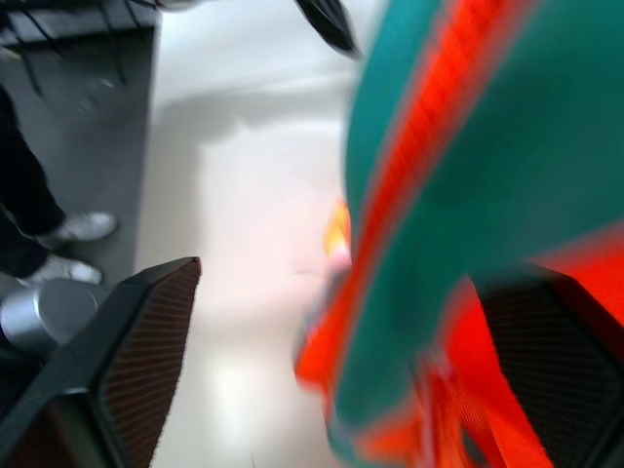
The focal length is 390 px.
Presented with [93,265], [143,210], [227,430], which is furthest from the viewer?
[93,265]

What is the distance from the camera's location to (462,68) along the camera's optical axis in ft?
0.187

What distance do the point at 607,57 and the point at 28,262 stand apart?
116.5 cm

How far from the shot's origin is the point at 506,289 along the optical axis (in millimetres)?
82

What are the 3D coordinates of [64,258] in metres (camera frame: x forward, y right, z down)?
(1.005, -0.638, 0.066)

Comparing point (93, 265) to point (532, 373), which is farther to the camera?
point (93, 265)

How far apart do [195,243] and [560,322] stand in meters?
0.264

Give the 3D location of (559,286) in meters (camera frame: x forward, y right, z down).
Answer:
(0.074, 0.049, 0.010)

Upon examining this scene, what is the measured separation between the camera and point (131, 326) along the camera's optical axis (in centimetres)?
6.4

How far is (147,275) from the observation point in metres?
0.080

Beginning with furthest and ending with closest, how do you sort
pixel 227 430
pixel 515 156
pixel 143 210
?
pixel 143 210, pixel 227 430, pixel 515 156

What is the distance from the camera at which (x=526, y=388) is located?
0.257 feet

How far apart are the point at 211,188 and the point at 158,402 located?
0.270m

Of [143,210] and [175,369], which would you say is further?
[143,210]

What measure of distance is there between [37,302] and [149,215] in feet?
0.393

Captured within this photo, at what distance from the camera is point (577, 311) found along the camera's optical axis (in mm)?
68

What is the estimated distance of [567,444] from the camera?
0.220 ft

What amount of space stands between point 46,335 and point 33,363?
0.025 meters

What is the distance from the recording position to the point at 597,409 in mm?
61

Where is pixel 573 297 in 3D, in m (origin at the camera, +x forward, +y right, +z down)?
(0.071, 0.050, 0.012)

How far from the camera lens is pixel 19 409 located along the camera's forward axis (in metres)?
0.053

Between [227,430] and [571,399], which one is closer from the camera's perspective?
[571,399]

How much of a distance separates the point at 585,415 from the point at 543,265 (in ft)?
0.085
